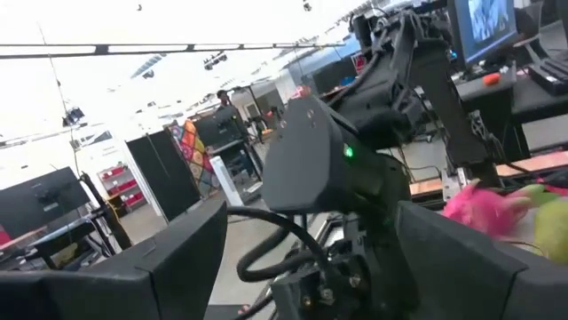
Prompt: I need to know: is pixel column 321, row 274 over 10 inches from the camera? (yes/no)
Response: no

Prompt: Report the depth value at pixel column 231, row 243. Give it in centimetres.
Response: roughly 331.8 centimetres

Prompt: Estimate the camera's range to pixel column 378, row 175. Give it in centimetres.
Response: roughly 20.4 centimetres

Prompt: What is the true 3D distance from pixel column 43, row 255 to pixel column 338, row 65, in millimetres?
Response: roughly 5051 millimetres

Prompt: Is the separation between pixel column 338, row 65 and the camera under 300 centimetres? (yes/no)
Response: no

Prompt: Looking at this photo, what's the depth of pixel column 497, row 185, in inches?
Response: roughly 22.5 inches

